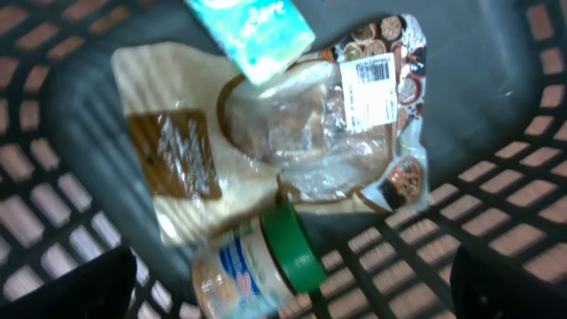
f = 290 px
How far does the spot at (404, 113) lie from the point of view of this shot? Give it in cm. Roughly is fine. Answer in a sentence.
The spot at (404, 113) appears at a camera distance of 21 cm.
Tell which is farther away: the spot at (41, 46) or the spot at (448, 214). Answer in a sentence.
Between the spot at (41, 46) and the spot at (448, 214), the object deeper in the scene is the spot at (448, 214).
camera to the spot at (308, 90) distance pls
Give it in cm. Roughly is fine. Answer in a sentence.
Seen from the camera, the spot at (308, 90) lies at a depth of 21 cm.
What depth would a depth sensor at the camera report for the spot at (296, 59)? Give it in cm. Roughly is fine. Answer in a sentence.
In this image, the depth of the spot at (296, 59) is roughly 21 cm.
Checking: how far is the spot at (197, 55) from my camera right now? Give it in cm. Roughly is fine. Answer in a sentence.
The range from the camera to the spot at (197, 55) is 20 cm.
